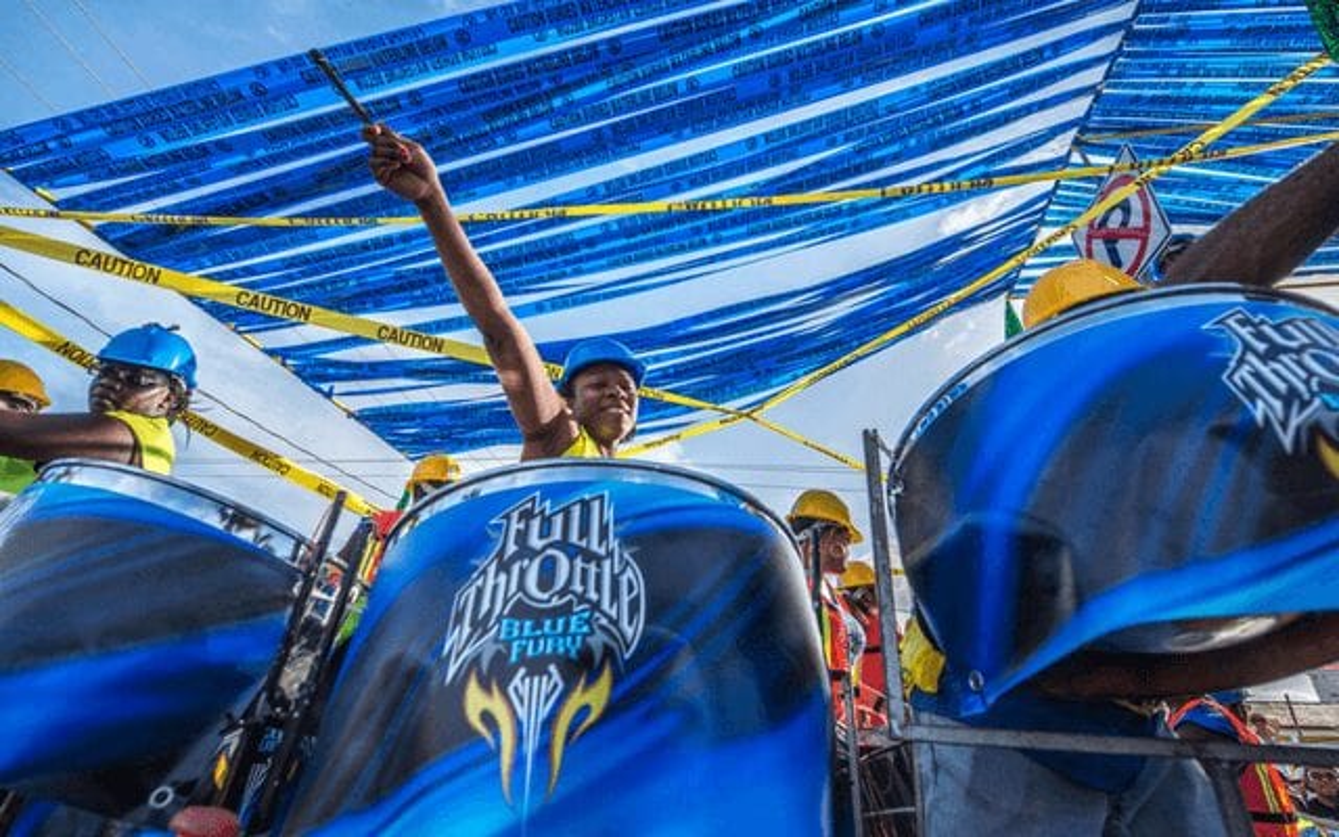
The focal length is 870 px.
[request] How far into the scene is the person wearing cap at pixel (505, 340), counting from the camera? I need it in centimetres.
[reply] 183.7 centimetres from the camera.
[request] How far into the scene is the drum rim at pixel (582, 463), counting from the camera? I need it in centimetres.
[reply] 135.2 centimetres from the camera.
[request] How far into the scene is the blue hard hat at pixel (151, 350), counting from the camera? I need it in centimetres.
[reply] 225.9 centimetres from the camera.
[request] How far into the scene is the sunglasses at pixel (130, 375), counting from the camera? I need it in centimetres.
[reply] 222.3 centimetres from the camera.
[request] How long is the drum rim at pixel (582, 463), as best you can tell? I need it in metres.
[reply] It comes to about 0.606 metres.
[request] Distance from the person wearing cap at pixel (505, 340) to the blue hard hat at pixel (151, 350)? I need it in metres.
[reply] I get 1.081 metres.
